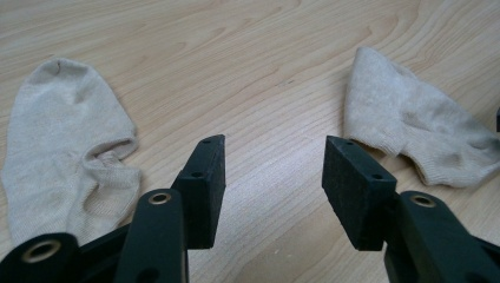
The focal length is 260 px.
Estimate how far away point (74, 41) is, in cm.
27.0
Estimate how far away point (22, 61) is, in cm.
24.7
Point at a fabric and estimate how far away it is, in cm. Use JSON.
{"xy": [72, 186], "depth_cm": 15.8}
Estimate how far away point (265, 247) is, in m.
0.14
